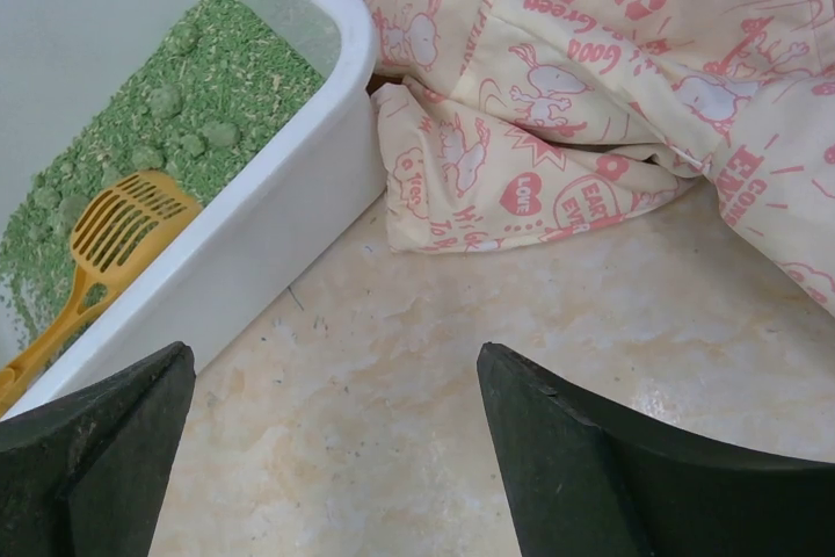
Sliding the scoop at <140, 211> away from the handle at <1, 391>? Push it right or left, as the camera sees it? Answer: right
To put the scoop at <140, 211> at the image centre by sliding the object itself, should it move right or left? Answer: right
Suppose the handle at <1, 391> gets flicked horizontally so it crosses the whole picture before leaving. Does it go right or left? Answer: right
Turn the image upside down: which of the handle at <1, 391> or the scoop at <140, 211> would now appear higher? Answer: the handle
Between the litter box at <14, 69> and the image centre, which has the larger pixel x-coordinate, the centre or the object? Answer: the centre
